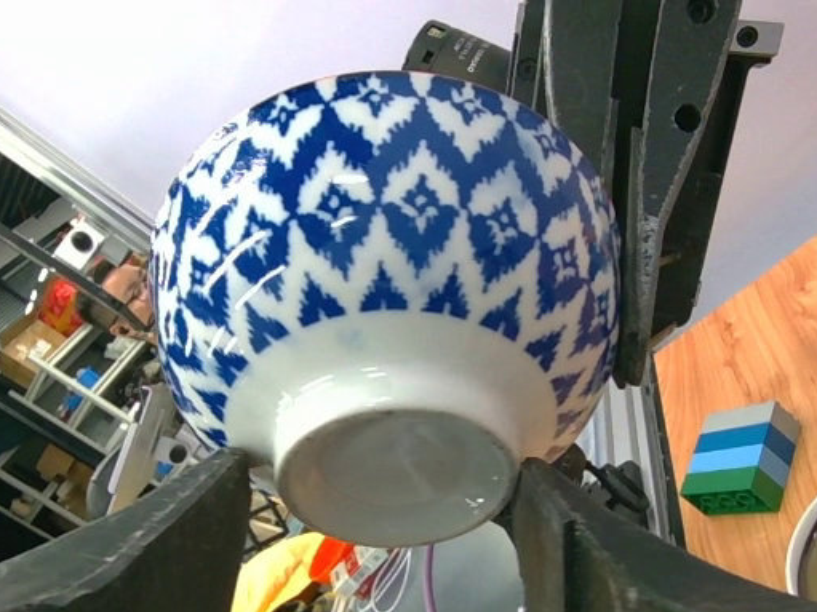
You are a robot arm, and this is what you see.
Any idea how wide the blue bowl at (376, 240) is?
A: 10 cm
B: 5 cm
C: 36 cm
D: 19 cm
A
camera to the blue bowl at (376, 240) distance pls
A: 12 cm
B: 6 cm
C: 26 cm
D: 3 cm
A
